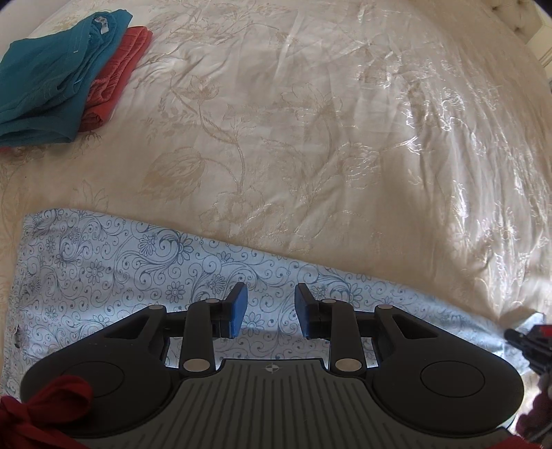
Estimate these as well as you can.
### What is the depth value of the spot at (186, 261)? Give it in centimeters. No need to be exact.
20cm

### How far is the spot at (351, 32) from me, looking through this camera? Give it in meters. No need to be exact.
0.31m

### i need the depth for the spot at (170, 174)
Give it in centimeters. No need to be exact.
21cm

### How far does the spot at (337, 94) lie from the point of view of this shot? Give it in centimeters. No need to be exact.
26cm

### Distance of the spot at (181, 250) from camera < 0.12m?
No

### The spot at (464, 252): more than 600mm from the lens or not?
No

